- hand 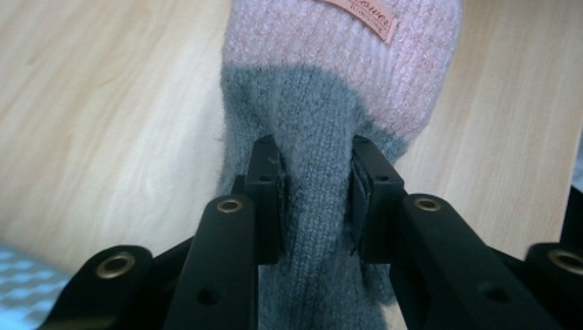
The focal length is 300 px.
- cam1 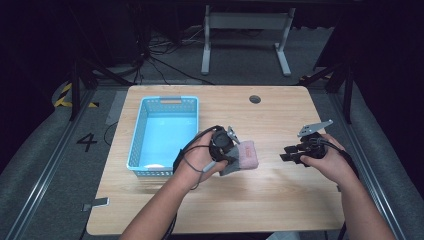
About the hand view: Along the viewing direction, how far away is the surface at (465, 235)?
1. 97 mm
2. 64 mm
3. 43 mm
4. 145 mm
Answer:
2.
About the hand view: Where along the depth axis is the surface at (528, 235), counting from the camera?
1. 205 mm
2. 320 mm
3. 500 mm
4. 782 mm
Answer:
1.
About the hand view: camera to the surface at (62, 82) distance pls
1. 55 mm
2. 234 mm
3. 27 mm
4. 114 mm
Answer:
2.
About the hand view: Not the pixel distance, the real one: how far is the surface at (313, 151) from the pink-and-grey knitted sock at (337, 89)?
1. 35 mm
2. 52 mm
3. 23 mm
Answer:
3.
